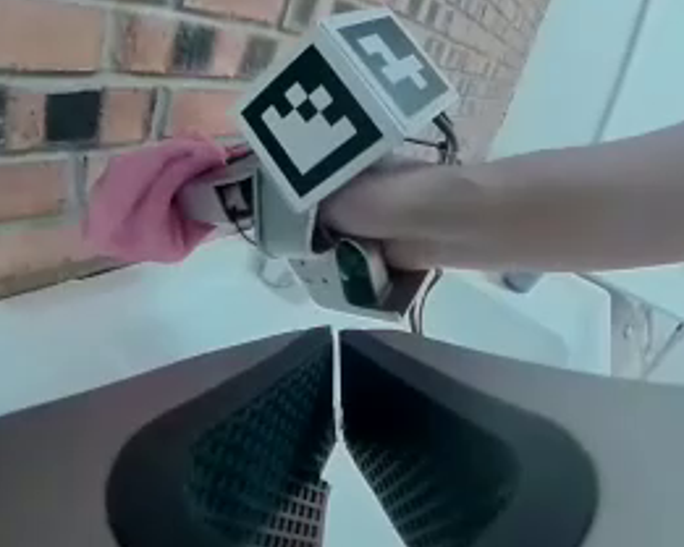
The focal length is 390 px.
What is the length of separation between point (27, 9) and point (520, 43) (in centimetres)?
141.2

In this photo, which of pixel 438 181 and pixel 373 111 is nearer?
pixel 373 111

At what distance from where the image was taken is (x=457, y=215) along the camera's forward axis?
0.194m

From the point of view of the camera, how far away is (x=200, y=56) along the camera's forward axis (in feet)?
0.976

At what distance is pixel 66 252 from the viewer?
1.071ft

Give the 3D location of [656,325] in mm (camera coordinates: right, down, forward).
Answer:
(964, 230, 1104)

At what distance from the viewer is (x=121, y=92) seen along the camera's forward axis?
0.875 feet

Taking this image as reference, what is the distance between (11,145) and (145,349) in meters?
0.225

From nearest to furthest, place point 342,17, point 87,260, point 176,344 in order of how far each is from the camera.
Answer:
point 342,17 → point 87,260 → point 176,344

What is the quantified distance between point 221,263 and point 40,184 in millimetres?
237

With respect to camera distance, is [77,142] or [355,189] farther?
[77,142]

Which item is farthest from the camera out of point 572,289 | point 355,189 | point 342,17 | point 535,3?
point 535,3

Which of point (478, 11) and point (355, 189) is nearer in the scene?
point (355, 189)

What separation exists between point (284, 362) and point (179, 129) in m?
0.311

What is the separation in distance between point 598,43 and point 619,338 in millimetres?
1085

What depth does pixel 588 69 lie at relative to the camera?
48.87 inches

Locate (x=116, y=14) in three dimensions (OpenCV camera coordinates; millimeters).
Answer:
(-168, -175, 219)

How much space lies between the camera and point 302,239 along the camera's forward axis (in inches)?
7.75

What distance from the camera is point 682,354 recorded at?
4.220 feet

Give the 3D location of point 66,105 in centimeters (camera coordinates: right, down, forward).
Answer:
(-20.7, -10.9, 24.0)

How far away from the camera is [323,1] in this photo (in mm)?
362

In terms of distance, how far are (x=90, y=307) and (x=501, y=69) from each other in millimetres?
1254

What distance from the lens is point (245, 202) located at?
0.217 meters
